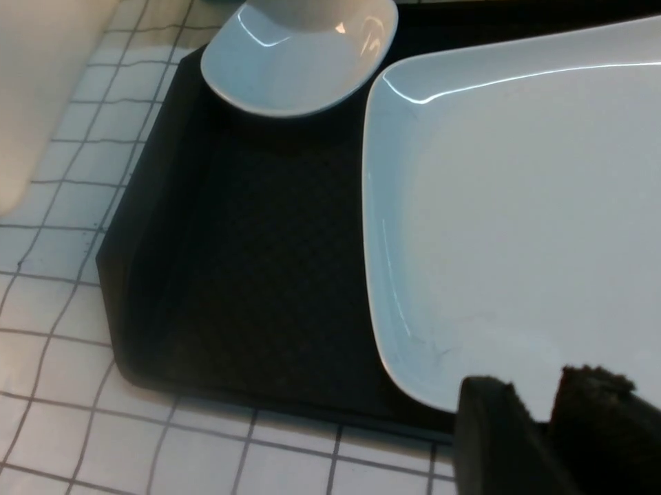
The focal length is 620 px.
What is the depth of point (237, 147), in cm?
44.9
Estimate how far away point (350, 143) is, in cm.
42.4
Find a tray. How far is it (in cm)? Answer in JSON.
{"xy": [259, 275], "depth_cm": 39.2}
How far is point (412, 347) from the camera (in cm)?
34.0
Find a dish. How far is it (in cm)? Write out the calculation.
Pixel: (294, 62)
Endpoints: (202, 59), (383, 59)
Size in pixels = 383 - 202 = 181 px
Actual size ≈ 12.7 cm
Depth = focal length * actual size / size in pixels = 620 * 12.7 / 181 = 43.5 cm
